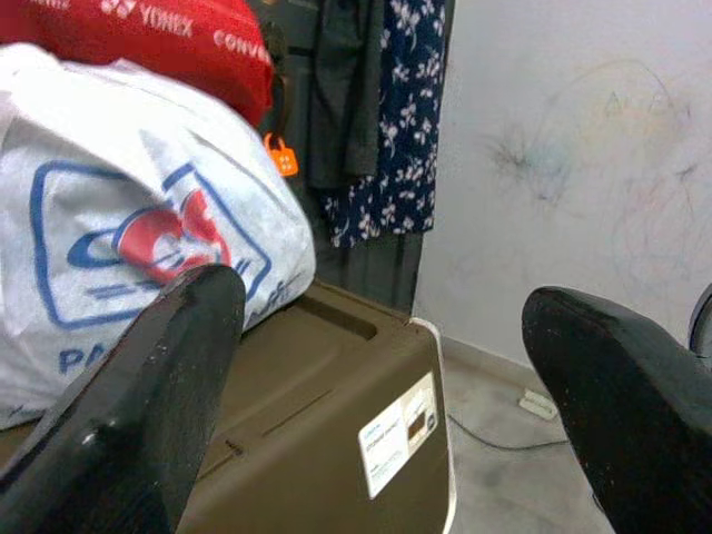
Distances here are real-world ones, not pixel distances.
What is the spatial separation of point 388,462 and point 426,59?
3.245 feet

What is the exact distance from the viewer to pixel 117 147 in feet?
0.877

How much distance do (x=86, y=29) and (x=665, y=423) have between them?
41.0cm

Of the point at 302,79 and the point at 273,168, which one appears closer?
the point at 273,168

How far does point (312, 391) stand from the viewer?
0.306m

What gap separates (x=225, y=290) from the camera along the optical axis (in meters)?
0.091

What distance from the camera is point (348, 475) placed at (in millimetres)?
305

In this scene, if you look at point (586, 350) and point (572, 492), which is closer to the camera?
point (586, 350)

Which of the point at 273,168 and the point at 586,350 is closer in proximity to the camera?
the point at 586,350

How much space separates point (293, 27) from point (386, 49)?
0.868 ft

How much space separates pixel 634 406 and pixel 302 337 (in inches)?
13.41

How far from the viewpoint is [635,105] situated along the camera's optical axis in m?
1.163

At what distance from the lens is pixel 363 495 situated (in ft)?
1.043

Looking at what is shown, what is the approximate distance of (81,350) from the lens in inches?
10.61

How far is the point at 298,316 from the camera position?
42.5cm

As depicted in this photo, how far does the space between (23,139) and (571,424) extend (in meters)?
0.306

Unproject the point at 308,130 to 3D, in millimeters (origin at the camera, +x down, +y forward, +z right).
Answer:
(-280, 934, -107)

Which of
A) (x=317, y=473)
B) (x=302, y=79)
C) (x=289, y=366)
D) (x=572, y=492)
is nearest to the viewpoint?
(x=317, y=473)

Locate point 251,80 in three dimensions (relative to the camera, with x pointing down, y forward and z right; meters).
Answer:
(-0.181, 0.440, -0.106)

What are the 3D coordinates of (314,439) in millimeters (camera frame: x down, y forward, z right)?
(108, 280, -28)

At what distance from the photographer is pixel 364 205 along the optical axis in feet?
3.533

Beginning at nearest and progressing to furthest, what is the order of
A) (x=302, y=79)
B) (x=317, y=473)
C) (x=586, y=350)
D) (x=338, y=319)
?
(x=586, y=350) → (x=317, y=473) → (x=338, y=319) → (x=302, y=79)

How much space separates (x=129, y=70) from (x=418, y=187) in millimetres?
913
